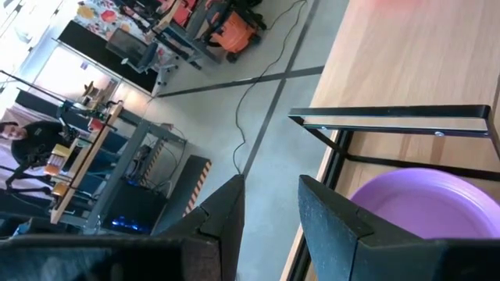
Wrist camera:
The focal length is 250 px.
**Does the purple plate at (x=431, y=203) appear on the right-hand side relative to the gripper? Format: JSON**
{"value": true}

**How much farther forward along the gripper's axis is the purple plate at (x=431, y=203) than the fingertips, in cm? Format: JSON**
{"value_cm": 18.9}

